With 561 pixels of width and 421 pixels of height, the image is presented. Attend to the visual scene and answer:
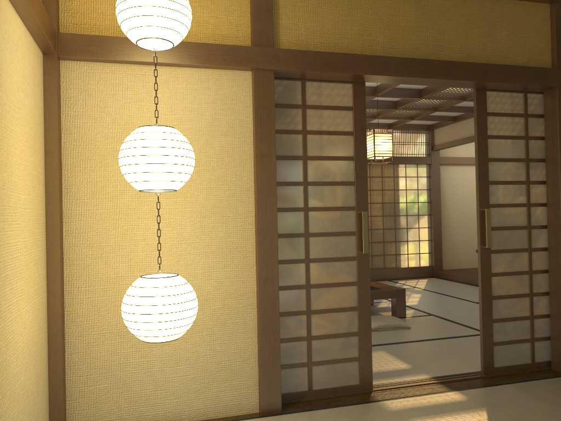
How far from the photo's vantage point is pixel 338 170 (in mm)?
3480

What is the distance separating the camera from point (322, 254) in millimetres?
3438

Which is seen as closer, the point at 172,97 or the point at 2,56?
the point at 2,56

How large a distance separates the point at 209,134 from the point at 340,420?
1964mm

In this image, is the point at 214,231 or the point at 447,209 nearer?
the point at 214,231

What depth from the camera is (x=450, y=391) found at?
3439 mm

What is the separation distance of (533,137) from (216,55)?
2.63 m

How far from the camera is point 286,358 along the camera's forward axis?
3353mm

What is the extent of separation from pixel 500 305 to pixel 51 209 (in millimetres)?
3302

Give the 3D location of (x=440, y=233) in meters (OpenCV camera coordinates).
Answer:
(3.15, 0.46, 9.54)

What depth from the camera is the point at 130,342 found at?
9.71ft

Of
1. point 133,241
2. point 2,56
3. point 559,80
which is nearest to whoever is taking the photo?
point 2,56

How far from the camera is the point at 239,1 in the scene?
3176 mm

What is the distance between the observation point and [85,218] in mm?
2904

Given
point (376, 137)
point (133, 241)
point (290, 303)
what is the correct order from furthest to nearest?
point (376, 137) → point (290, 303) → point (133, 241)

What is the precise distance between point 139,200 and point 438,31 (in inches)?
96.5

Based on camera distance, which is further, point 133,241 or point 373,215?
point 373,215

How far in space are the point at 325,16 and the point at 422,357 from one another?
293 centimetres

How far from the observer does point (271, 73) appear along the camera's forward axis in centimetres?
317

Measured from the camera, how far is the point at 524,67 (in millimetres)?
3680

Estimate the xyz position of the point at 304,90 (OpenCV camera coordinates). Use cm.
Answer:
(17, -84, 341)

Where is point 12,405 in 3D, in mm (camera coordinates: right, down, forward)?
(-1117, 815, 2028)

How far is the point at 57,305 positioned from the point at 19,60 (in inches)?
52.7
